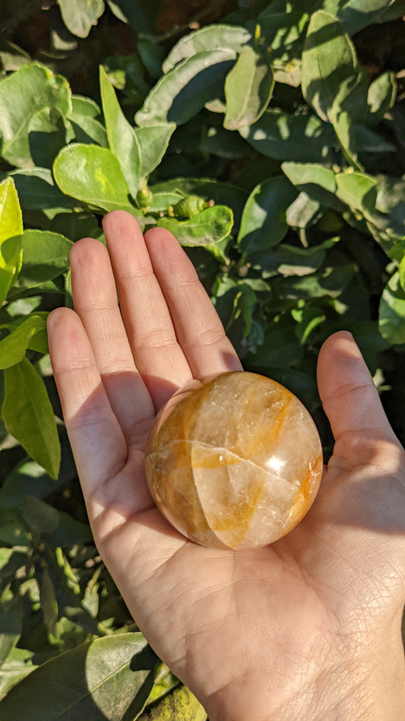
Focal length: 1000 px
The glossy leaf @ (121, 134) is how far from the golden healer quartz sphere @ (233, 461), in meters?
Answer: 0.132
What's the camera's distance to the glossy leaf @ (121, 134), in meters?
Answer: 0.379
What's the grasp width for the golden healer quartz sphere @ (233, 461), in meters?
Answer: 0.060
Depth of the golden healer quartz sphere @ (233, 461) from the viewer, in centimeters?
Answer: 34.0
